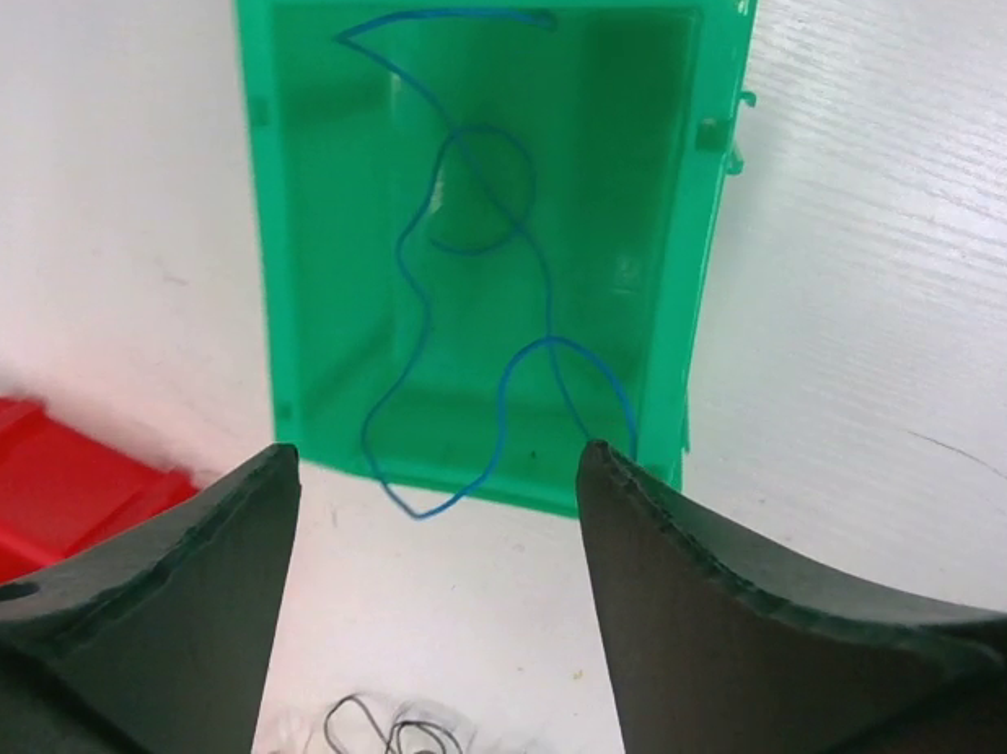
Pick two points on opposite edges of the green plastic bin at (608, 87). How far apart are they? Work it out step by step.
True size ~ 12.2 cm
Edges: (261, 232), (711, 232)
Size in the image = 711 - 261 = 450 px
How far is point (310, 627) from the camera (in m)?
0.38
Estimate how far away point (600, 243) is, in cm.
24.9
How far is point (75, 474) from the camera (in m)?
0.34
